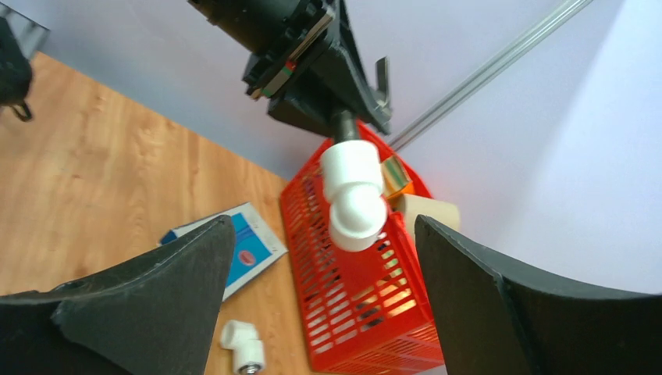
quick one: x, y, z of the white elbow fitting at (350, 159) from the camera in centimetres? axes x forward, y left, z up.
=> [20.4, -1.4, 1.6]
